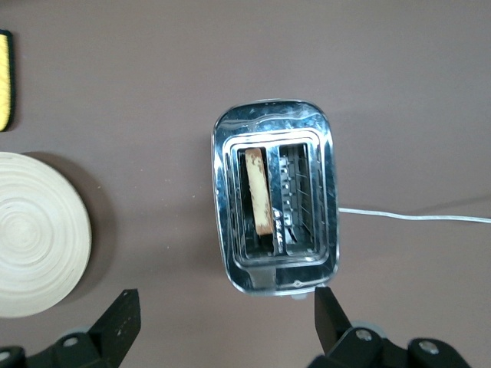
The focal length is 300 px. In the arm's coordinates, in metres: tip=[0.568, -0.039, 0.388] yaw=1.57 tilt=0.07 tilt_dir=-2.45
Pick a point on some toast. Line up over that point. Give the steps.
Toast: at (259, 201)
Where the gripper would land: (245, 220)
Offset right in the picture ≈ 0.019 m
Offset up in the picture ≈ 0.028 m
Picture right, in the arm's axes = (cos(yaw), sin(yaw)) = (cos(1.57), sin(1.57)) = (0.001, 1.000)
Picture up, in the arm's axes = (-sin(yaw), cos(yaw)) = (-1.000, 0.001)
Move = offset right · picture right + offset up · picture up = 0.019 · (0.001, 1.000) + 0.028 · (-1.000, 0.001) = (-0.028, 0.019) m
Goal = tip + move = (0.568, -0.039) + (-0.028, 0.019) = (0.540, -0.020) m
Length of the move = √((-0.028)² + 0.019²) = 0.034 m
Lined up before the move (within 0.02 m)? 0.034 ≥ 0.02, so no
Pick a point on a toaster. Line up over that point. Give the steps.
Toaster: at (275, 207)
Where the gripper would land: (245, 220)
Offset right in the picture ≈ 0.038 m
Offset up in the picture ≈ 0.019 m
Picture right, in the arm's axes = (cos(yaw), sin(yaw)) = (cos(1.57), sin(1.57)) = (0.001, 1.000)
Picture up, in the arm's axes = (-sin(yaw), cos(yaw)) = (-1.000, 0.001)
Move = offset right · picture right + offset up · picture up = 0.038 · (0.001, 1.000) + 0.019 · (-1.000, 0.001) = (-0.019, 0.038) m
Goal = tip + move = (0.568, -0.039) + (-0.019, 0.038) = (0.549, -0.001) m
Length of the move = √((-0.019)² + 0.038²) = 0.042 m
Lined up before the move (within 0.02 m)? 0.042 ≥ 0.02, so no
